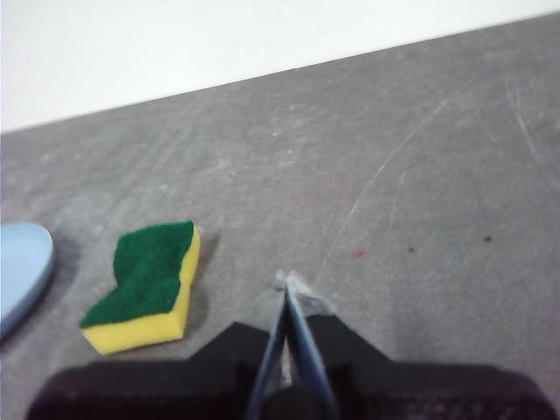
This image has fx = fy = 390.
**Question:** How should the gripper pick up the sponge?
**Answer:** Pinch opposite sides gently.

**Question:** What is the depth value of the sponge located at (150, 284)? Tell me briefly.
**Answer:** Roughly 28.2 cm.

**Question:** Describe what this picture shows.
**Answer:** A green and yellow sponge lies on a scuffed grey surface beside a partly visible light blue rounded object, with dark gripper fingers at the bottom of the view.

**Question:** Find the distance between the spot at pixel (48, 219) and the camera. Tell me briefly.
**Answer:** 47.5 cm or so.

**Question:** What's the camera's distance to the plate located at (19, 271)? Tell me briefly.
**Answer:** Roughly 38.1 cm from the viewpoint.

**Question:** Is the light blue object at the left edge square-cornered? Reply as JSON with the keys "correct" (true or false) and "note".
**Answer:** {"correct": false, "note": "The light blue object at the left edge has a rounded edge, not square corners."}

